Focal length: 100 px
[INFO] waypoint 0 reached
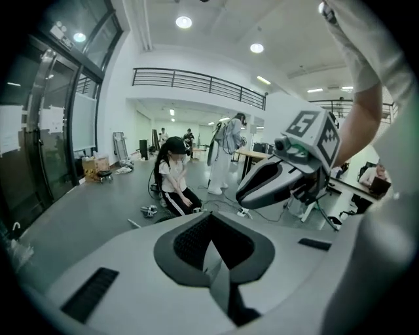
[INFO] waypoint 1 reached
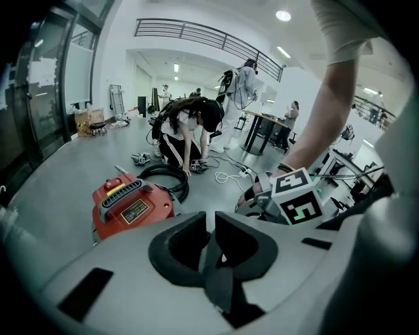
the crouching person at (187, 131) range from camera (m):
0.84
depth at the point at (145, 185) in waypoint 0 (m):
1.76
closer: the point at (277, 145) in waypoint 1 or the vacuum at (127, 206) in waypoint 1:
vacuum at (127, 206) in waypoint 1
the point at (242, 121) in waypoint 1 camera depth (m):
4.44
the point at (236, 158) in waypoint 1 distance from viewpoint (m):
1.60
